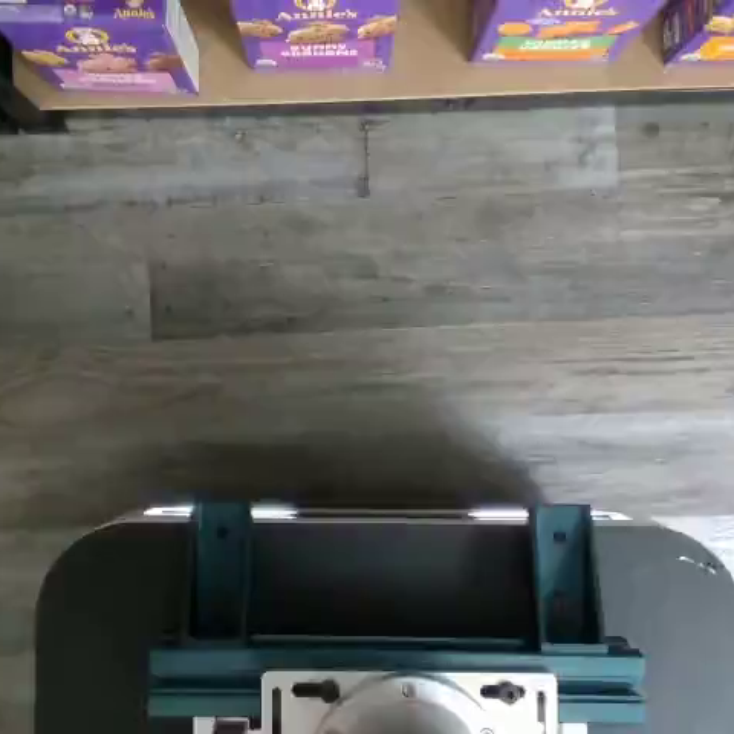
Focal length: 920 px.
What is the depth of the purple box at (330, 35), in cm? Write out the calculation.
Real span ≈ 13.5 cm
Opposite edges: (242, 35), (393, 35)
Span in the image = 393 - 242 = 151 px
Distance from the camera = focal length × real span / span in the image = 920 × 13.5 / 151 = 82.3 cm
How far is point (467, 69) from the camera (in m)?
0.920
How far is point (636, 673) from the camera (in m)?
0.585
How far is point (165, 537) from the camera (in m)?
0.655
